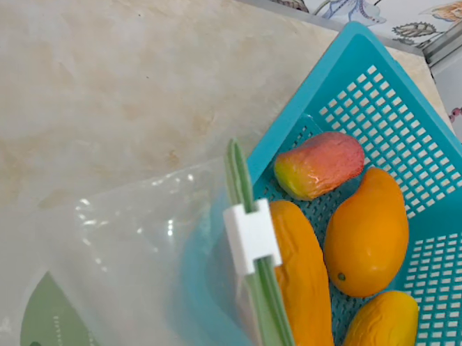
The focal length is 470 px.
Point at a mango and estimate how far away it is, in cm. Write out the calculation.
Pixel: (327, 161)
Endpoints: (306, 140), (332, 189)
Apparent span = √((332 - 306)² + (189 - 140)²) = 55 px
True span ≈ 5.1 cm
Distance = focal length · true span / apparent span = 470 · 5.1 / 55 = 43.6 cm
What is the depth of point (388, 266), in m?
0.427
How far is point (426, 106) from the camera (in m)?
0.504
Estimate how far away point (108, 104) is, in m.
0.368
